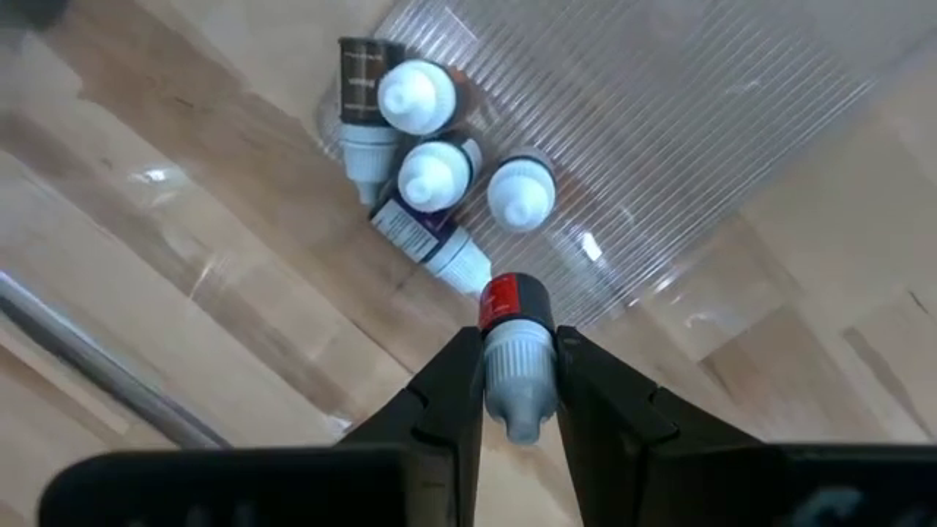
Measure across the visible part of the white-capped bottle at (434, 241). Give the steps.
Real size ≈ 1.7 cm
Opposite edges: (419, 261), (452, 220)
Apparent size = √((452 − 419)² + (261 − 220)²) = 53 px
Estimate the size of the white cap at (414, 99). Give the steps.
Real size ≈ 2.0 cm
Opposite edges: (390, 124), (444, 70)
Apparent size = √((444 − 390)² + (124 − 70)²) = 76 px
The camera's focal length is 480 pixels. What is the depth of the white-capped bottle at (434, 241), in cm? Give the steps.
Depth = focal length × real size / apparent size = 480 × 1.7 / 53 = 15.4 cm
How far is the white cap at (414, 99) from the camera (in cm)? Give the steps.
Depth = focal length × real size / apparent size = 480 × 2.0 / 76 = 12.6 cm
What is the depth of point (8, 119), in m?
0.174
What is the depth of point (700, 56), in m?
0.142
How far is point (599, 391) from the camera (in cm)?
7.4
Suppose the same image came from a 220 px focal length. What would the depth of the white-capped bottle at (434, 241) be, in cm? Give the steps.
Depth = focal length × real size / apparent size = 220 × 1.7 / 53 = 7.1 cm
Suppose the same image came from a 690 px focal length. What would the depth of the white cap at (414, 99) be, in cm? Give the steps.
Depth = focal length × real size / apparent size = 690 × 2.0 / 76 = 18.2 cm
